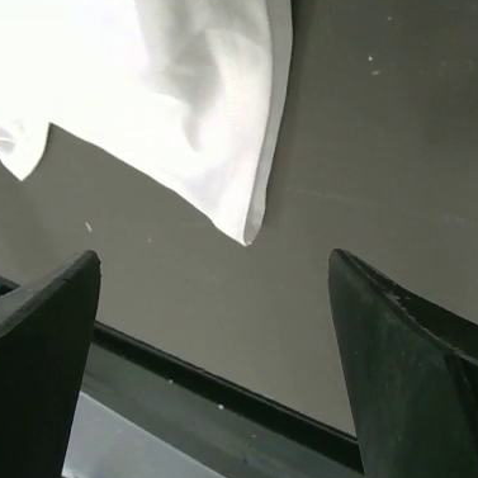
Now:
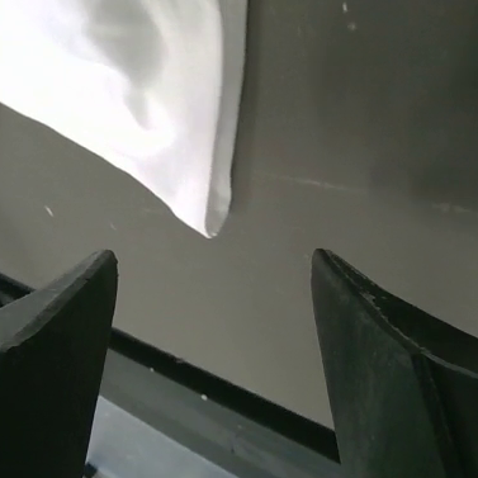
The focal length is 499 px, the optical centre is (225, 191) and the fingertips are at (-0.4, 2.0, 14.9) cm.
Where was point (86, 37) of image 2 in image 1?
[164, 75]
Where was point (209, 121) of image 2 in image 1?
[254, 145]
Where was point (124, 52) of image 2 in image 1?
[190, 88]
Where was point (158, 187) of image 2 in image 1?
[201, 202]
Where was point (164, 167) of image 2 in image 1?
[209, 185]
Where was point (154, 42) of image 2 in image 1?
[214, 81]
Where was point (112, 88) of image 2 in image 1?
[173, 116]
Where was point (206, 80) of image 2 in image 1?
[255, 112]
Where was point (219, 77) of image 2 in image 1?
[266, 111]
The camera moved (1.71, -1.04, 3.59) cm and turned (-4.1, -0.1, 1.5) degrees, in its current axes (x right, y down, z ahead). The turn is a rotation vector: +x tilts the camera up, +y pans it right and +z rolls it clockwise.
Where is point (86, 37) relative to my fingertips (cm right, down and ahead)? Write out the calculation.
Same point in image 1: (164, 75)
Lens distortion: small
Without the rotation = (164, 75) rotated by (4.1, 0.1, -1.5) degrees = (160, 38)
Shift in x = 160 − 86 = 74 px
Pixels from centre = 160 − 225 = -65 px
Depth = (focal length × move right − pixels from centre × move ahead) / shift = (499 × 1.71 − (-65) × 3.59) / 74 = (853.29 − (-233.35)) / 74 = 1086.64 / 74 = 14.7 cm
Right of the camera = (x − centre x) × depth / focal length = (86 − 225) × 14.7 / 499 = -4.1 cm
Down from the camera = (y − centre y) × depth / focal length = (37 − 191) × 14.7 / 499 = -4.5 cm
Offset = (right, down, depth) − fingertips = (-4.1, -4.5, 14.7) − (-0.4, 2.0, 14.9) = (-3.7, -6.5, -0.2) cm
If I closed now, would that point be between the fingertips? no
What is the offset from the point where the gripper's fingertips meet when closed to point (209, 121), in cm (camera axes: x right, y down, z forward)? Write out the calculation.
Same point in image 1: (254, 145)
Lens distortion: small
Without the rotation = (254, 145) rotated by (4.1, 0.1, -1.5) degrees = (253, 108)
Shift in x = 253 − 209 = 44 px
Pixels from centre = 253 − 225 = 28 px
Depth = (focal length × move right − pixels from centre × move ahead) / shift = (499 × 1.71 − 28 × 3.59) / 44 = (853.29 − 100.52) / 44 = 752.77 / 44 = 17.1 cm
Right of the camera = (x − centre x) × depth / focal length = (209 − 225) × 17.1 / 499 = -0.5 cm
Down from the camera = (y − centre y) × depth / focal length = (121 − 191) × 17.1 / 499 = -2.4 cm
Offset = (right, down, depth) − fingertips = (-0.5, -2.4, 17.1) − (-0.4, 2.0, 14.9) = (-0.1, -4.4, 2.2) cm
If I closed now, would that point be between the fingertips? no
